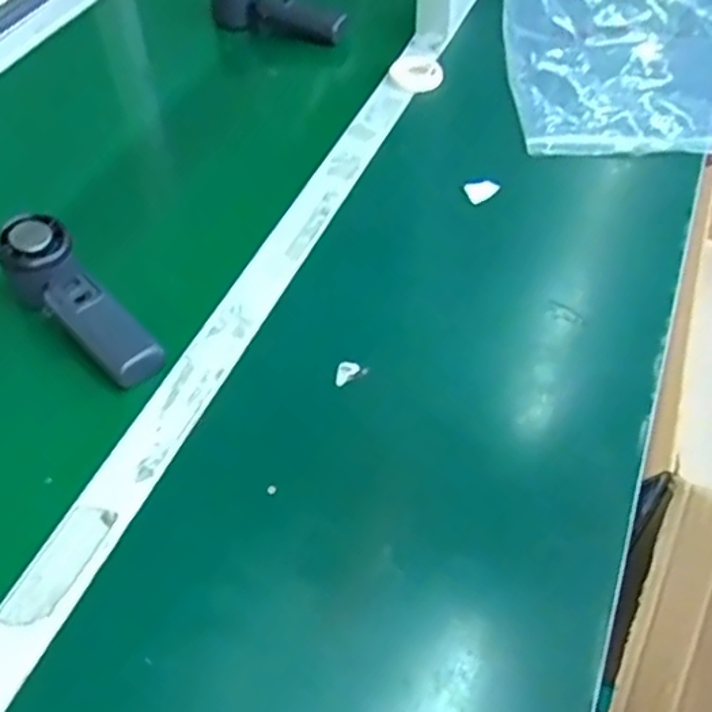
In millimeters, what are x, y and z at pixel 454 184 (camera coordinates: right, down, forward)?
(90, -154, 745)

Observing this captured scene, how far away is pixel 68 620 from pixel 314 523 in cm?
15.5

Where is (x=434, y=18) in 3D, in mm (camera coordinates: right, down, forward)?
(87, -369, 918)

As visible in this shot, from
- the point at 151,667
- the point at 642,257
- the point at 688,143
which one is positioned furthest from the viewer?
the point at 688,143

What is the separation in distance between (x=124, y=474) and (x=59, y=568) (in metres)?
0.075

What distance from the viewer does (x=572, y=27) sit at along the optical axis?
937 mm

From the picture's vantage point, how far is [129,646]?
44.2 cm

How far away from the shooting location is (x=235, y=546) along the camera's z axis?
487mm

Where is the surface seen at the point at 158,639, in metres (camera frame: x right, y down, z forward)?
(-0.113, 0.163, 0.445)

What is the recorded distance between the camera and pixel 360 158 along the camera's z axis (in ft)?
2.528

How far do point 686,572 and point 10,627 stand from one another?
1.382ft

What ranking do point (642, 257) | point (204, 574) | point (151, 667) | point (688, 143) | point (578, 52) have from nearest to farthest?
point (151, 667)
point (204, 574)
point (642, 257)
point (688, 143)
point (578, 52)

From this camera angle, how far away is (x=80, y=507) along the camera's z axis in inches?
20.08

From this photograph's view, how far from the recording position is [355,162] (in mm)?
769

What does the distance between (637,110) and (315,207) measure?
0.350 meters

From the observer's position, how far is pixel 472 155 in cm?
77.3

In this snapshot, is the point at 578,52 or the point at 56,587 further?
the point at 578,52

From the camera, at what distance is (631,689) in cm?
51.2

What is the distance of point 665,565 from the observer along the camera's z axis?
51.5cm

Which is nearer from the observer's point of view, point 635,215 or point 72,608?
point 72,608

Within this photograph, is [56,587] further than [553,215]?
No

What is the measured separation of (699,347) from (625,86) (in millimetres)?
292

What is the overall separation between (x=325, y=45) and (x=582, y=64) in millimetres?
285
